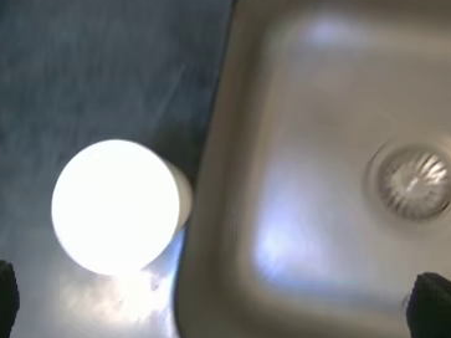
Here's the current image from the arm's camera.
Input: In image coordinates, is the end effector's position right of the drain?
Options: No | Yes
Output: No
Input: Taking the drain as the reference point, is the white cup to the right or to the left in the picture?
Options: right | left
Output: left
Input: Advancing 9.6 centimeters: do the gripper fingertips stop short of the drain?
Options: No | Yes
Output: Yes
